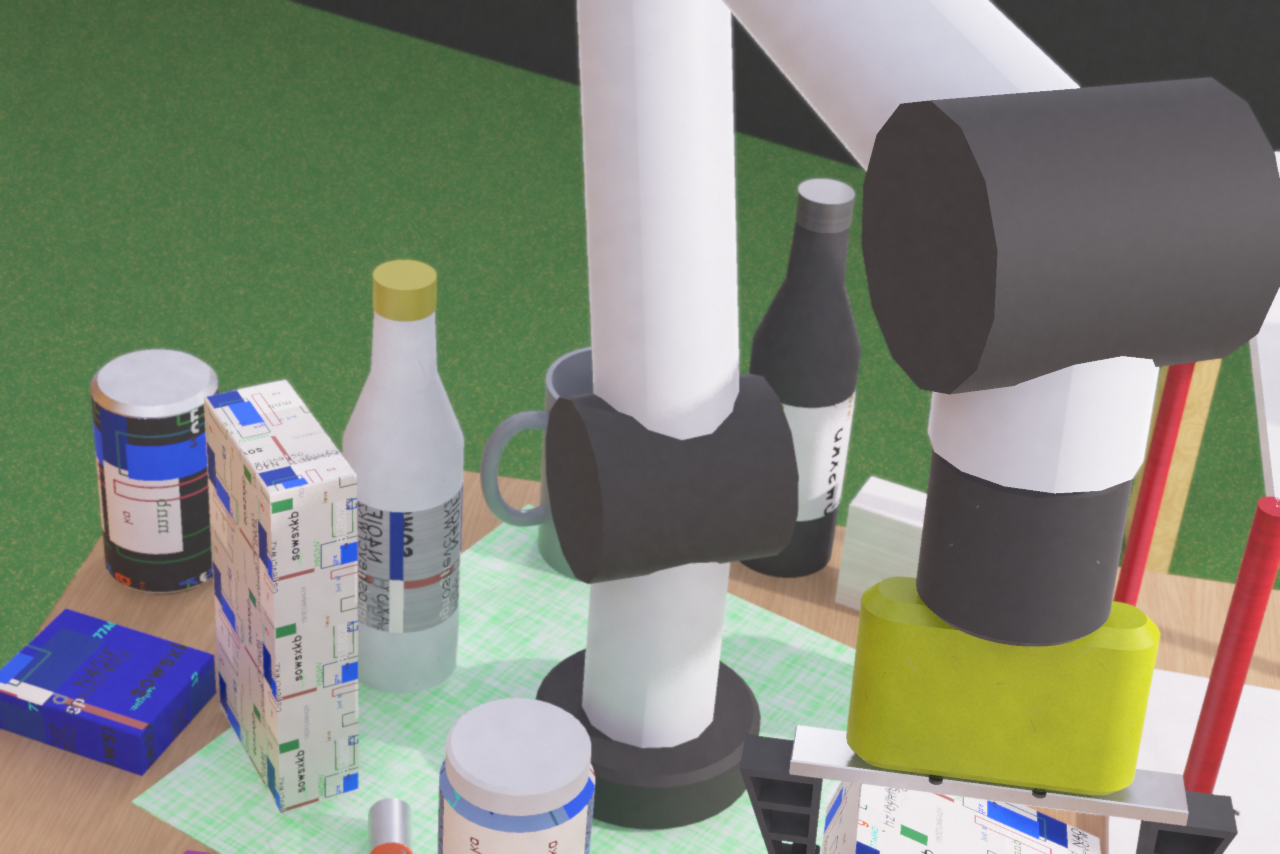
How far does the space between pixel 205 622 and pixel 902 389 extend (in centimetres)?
211.8

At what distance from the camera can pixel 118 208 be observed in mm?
3460

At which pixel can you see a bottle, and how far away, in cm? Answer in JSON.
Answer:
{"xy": [812, 369], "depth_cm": 111.8}

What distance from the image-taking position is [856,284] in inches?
134.30

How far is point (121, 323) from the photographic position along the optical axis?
10.316 ft

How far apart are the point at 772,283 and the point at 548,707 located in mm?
2544

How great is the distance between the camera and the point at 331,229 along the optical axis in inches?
135.77

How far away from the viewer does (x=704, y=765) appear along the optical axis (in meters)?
0.998

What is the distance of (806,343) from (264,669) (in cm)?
34.1

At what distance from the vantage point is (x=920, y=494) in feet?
3.774

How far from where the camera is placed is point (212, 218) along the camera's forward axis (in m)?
3.453

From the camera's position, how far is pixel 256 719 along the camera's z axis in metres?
1.001

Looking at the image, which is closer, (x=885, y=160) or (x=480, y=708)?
(x=885, y=160)

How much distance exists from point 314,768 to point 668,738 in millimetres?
170

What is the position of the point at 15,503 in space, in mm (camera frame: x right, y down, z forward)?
(-822, 101, 2734)

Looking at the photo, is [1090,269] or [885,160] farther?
[885,160]

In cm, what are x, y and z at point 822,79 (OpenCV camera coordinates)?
(6.0, -11.4, 68.3)

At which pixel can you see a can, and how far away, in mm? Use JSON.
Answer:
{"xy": [154, 469], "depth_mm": 1090}

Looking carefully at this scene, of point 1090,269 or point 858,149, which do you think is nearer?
point 1090,269
